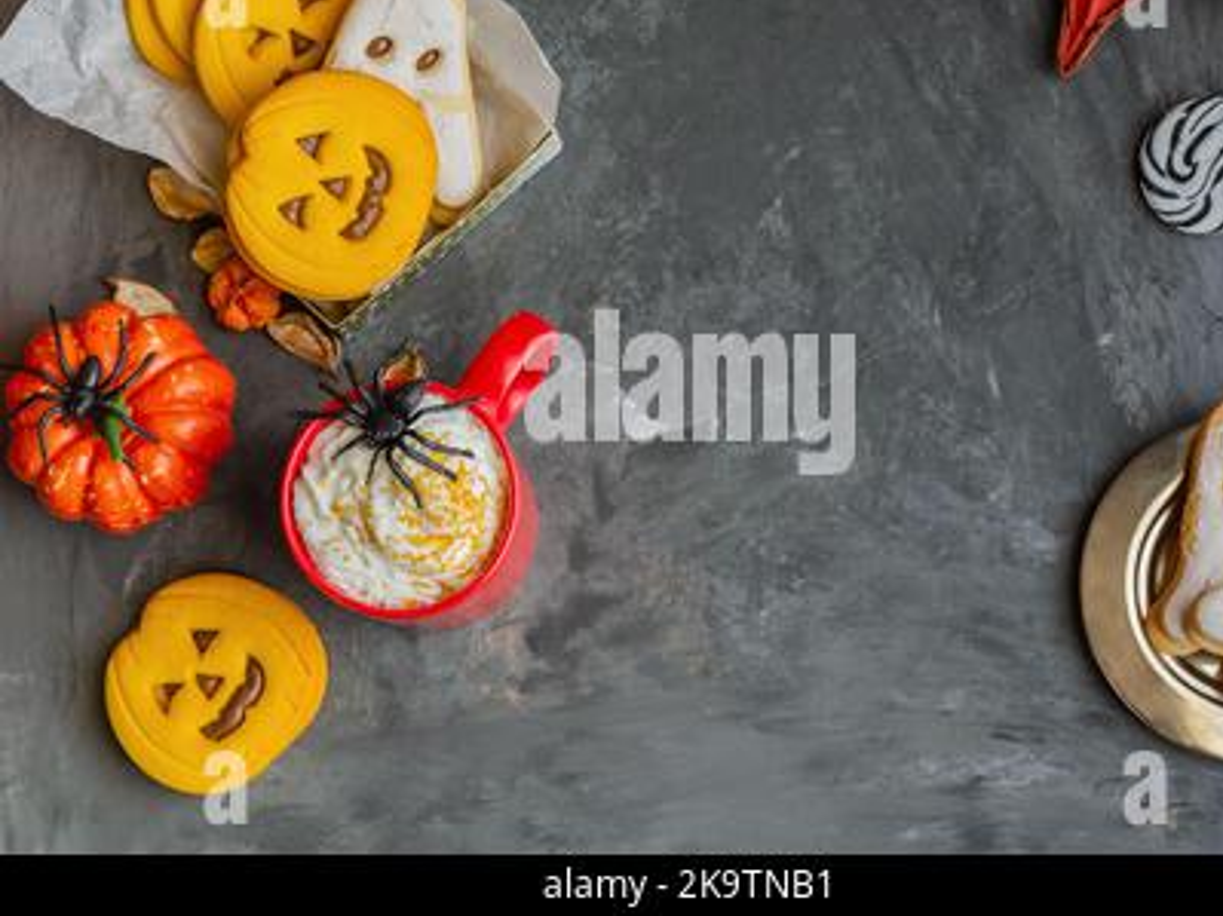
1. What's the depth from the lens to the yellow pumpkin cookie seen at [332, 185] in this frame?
Close to 40.9 inches.
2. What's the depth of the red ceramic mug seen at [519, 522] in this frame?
Close to 41.1 inches.
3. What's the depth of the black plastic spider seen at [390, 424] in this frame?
Close to 39.3 inches.
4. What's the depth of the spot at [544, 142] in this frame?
Close to 42.9 inches.
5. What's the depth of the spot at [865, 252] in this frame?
Close to 44.0 inches.
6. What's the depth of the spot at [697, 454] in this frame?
Close to 43.7 inches.
